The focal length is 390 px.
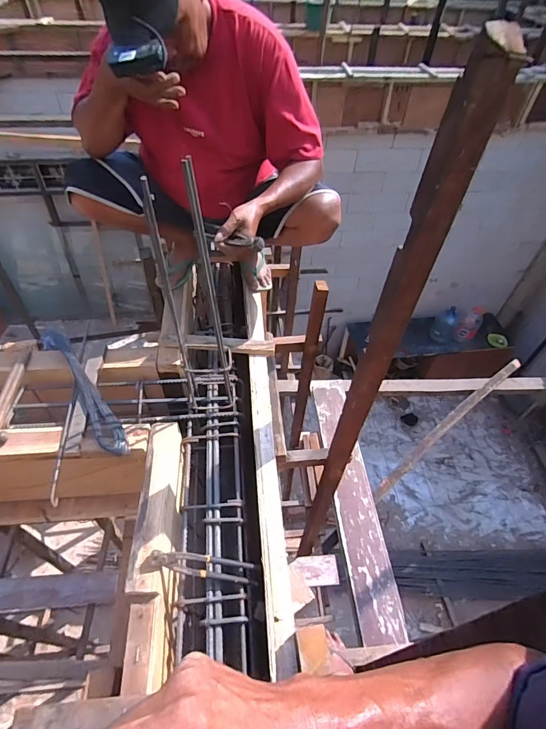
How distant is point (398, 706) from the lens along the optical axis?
0.920 ft

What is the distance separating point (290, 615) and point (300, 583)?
1472mm

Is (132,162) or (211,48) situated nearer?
(211,48)

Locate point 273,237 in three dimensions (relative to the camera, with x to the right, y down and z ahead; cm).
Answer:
(0.2, -34.4, 106.4)

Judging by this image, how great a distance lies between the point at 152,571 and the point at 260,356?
0.58 m

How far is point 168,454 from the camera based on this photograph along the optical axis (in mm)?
944

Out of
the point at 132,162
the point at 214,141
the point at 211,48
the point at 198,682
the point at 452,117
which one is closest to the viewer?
the point at 198,682

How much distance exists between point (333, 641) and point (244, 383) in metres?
0.78

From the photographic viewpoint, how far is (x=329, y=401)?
262.7 centimetres

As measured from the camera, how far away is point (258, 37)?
81.4 centimetres

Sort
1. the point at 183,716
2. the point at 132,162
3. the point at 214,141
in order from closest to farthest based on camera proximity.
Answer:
the point at 183,716 → the point at 214,141 → the point at 132,162

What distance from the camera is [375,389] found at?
3.469 ft

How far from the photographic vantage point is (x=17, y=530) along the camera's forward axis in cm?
227.1

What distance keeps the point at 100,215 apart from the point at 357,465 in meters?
1.92

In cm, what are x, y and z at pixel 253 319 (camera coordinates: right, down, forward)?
(-5.9, -13.7, 119.2)

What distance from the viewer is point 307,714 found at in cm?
25.7

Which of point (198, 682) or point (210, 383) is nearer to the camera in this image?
point (198, 682)

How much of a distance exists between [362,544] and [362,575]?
152mm

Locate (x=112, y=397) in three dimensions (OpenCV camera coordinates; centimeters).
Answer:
(-42.1, 8.6, 102.9)

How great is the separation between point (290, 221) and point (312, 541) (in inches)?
69.72

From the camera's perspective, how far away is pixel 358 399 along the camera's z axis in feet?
3.60

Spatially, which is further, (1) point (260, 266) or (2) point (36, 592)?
(2) point (36, 592)

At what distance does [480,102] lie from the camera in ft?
1.75
